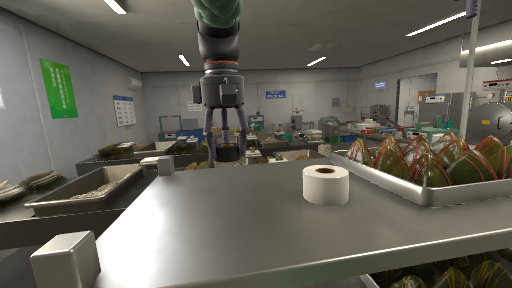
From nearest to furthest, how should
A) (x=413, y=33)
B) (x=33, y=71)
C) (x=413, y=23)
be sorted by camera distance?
(x=33, y=71) < (x=413, y=23) < (x=413, y=33)

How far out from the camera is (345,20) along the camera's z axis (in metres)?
3.731

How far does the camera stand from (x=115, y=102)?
545.1 centimetres

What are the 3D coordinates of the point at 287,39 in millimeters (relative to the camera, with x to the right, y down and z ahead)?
(695, -2305, 4626)

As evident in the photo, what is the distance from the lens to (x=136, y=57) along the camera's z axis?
17.926ft

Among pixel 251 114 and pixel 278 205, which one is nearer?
pixel 278 205

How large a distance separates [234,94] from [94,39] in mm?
5191

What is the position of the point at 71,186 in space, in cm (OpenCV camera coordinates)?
(-163.1, 37.6, 185.4)

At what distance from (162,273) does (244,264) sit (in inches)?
3.46

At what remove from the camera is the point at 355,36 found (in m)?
4.661

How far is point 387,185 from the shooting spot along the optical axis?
0.396m

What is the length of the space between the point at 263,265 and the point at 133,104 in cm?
753.3

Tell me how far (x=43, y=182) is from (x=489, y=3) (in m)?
6.449

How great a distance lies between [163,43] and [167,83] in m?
3.357

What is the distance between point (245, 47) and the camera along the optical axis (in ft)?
16.632

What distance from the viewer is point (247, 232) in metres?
0.291

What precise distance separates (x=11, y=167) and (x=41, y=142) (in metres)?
0.581

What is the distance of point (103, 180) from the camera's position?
2.335m

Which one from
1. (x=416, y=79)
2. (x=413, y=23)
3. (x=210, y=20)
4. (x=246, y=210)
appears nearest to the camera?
(x=210, y=20)

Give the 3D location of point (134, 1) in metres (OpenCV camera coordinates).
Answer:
(-1.589, -1.864, 2.743)

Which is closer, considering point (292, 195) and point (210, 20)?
point (210, 20)

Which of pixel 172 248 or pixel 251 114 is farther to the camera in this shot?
pixel 251 114

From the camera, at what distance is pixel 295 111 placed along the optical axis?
7.842 meters
